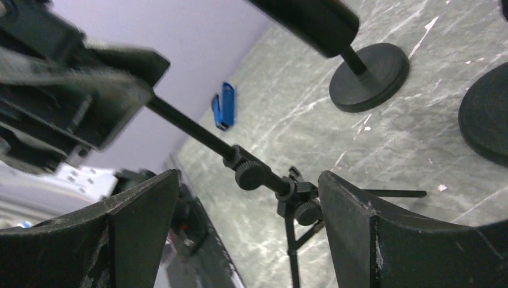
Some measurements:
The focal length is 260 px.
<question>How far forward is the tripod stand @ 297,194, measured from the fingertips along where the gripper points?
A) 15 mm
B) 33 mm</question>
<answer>B</answer>
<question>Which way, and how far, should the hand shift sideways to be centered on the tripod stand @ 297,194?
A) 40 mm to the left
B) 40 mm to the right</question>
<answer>B</answer>
